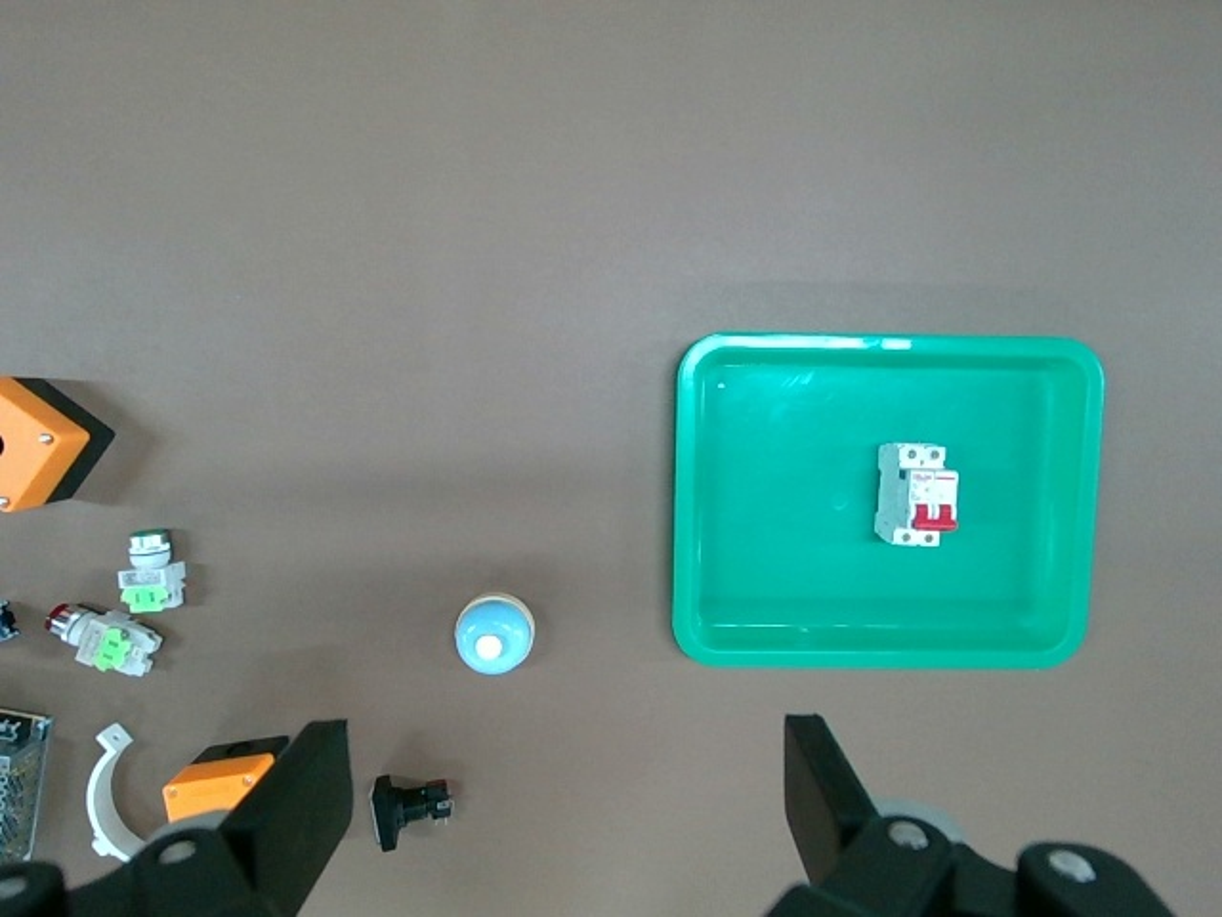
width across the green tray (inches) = 13
